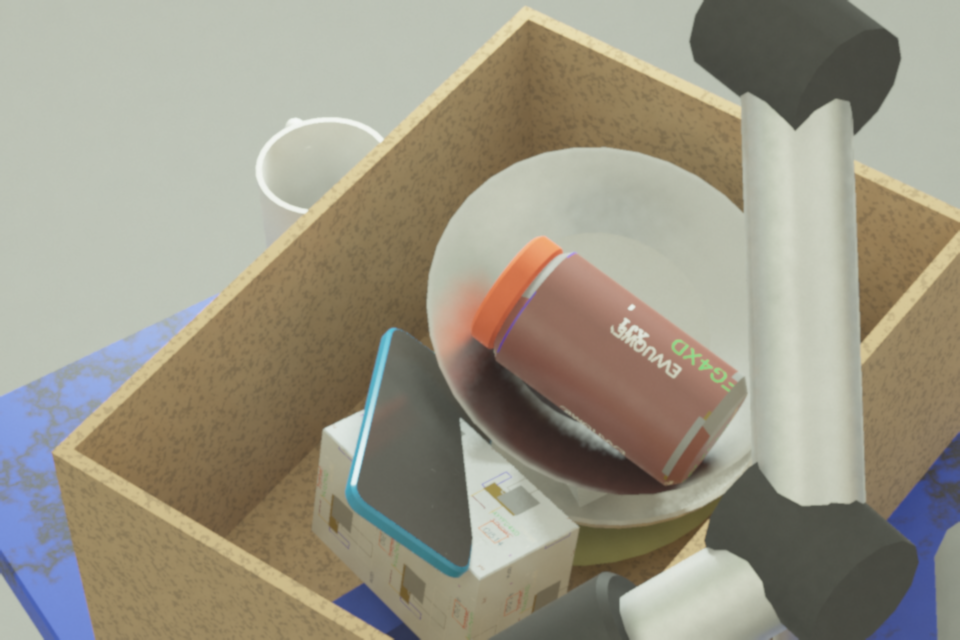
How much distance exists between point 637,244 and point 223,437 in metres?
0.25

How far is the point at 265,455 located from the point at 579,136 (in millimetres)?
263

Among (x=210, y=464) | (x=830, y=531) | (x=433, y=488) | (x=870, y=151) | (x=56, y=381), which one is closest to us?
(x=830, y=531)

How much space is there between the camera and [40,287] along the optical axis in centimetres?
281.6

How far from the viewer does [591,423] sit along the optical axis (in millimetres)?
1532

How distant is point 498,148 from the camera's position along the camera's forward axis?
173.7 cm

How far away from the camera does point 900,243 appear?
5.313 ft

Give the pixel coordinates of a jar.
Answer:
[609, 360]

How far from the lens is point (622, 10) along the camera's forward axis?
3.04 m

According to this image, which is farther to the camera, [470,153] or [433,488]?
[470,153]

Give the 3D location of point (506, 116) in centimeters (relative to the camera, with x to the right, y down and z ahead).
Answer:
(1.5, -11.7, 172.8)

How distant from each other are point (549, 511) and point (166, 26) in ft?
5.32

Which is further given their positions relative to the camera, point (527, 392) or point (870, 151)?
point (870, 151)

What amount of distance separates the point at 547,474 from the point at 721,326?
0.14 meters

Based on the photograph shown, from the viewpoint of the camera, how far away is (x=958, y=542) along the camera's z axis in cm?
143.1

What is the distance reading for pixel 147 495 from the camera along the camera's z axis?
4.847ft

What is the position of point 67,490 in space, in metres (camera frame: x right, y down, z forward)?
(-0.208, 0.086, 1.516)

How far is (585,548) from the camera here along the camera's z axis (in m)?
1.64
